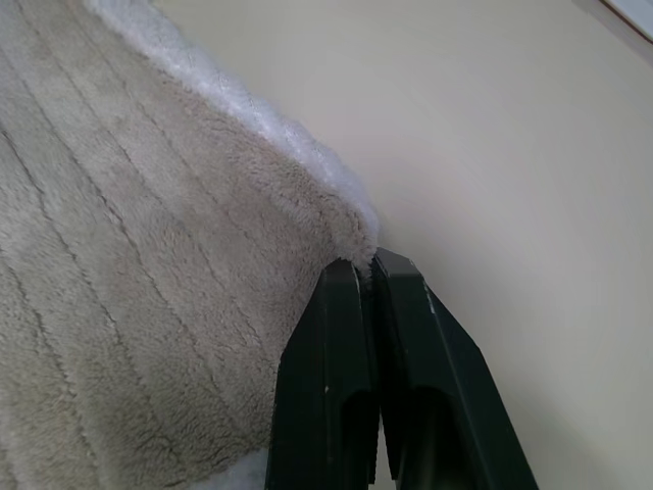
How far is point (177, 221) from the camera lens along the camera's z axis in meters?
0.10

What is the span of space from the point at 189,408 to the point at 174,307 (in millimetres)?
21

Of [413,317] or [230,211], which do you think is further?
[230,211]

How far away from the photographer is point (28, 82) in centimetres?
11.0

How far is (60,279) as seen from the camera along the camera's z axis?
0.09 meters

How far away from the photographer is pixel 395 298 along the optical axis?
69 millimetres

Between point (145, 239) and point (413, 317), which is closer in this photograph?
point (413, 317)

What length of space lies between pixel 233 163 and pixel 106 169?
1.24 inches

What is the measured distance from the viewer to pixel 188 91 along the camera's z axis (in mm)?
109

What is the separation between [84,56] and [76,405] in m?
0.10

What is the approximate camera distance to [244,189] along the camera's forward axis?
10.1cm

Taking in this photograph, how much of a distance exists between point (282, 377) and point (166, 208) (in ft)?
0.19

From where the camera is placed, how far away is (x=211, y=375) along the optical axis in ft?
0.27

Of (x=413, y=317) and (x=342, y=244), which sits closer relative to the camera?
(x=413, y=317)

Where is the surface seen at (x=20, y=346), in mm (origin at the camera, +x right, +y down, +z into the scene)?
(-62, 21, 82)

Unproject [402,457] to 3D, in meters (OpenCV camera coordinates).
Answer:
(0.013, 0.034, 0.063)

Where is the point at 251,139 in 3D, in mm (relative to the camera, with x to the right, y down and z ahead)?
(-18, -27, 104)

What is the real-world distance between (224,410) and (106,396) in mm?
24

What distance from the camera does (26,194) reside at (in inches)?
3.78

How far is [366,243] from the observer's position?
90 millimetres
